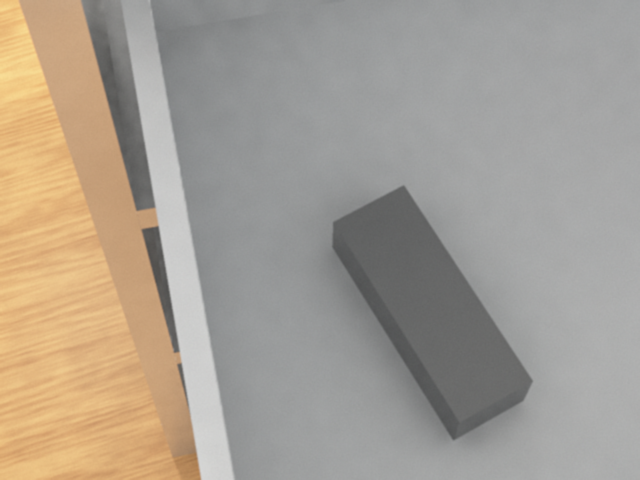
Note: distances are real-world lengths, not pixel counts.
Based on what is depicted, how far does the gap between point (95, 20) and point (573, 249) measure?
0.186 metres

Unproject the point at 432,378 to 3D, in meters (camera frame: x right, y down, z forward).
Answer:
(0.037, 0.045, 0.470)

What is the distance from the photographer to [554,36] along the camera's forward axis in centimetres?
54.8

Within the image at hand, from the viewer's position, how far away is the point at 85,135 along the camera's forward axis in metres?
0.461

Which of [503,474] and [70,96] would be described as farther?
[503,474]

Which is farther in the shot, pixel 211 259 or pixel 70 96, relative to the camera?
pixel 211 259

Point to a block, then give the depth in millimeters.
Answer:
[430, 312], 479 millimeters

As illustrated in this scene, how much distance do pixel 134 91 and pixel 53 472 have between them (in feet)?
1.147

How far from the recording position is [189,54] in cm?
54.3

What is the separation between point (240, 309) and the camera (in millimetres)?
503

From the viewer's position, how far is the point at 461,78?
0.540m

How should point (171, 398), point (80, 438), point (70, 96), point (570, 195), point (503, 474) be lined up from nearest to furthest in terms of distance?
point (70, 96)
point (503, 474)
point (570, 195)
point (171, 398)
point (80, 438)

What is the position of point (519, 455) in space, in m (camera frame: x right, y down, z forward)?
(0.067, 0.072, 0.483)

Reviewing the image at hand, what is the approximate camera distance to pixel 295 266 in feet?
1.671

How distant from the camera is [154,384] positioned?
70.1 centimetres

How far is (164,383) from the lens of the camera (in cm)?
70.3

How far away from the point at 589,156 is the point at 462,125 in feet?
0.157

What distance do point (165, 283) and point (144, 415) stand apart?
7.01 inches
